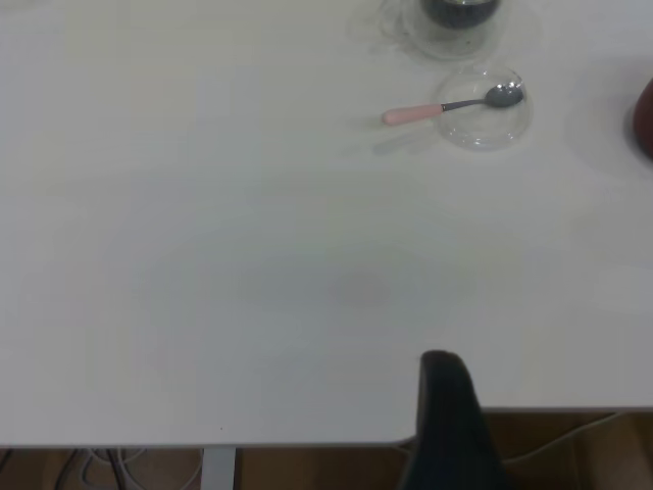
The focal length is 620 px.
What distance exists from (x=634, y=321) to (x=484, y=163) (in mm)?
174

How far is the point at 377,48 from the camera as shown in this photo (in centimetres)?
60.3

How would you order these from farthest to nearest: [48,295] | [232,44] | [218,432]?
[232,44] → [48,295] → [218,432]

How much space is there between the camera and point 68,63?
60.4cm

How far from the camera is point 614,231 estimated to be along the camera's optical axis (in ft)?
1.68

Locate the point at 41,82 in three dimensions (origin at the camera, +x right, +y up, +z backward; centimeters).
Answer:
(-27.5, 16.1, -59.5)

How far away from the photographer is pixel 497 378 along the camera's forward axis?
0.47 metres

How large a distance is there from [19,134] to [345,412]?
0.38 metres

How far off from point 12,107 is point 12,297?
0.19m

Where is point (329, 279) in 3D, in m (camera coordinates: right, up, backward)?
(-0.004, -0.022, -0.502)

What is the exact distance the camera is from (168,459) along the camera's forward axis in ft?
3.94

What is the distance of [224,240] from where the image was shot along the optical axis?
0.52 meters

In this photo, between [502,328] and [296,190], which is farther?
[296,190]

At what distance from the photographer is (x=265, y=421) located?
45.7 cm

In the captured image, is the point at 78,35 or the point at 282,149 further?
the point at 78,35

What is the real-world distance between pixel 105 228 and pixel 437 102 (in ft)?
1.02

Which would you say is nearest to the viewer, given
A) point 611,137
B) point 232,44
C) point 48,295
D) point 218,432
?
point 218,432

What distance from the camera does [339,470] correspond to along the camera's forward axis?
3.814 ft

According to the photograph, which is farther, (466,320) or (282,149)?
(282,149)

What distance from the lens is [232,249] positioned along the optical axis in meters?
0.52

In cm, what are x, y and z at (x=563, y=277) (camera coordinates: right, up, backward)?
(18.2, -2.0, -49.7)

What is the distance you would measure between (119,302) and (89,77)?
23.6 centimetres

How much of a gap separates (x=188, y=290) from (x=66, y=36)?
12.05 inches
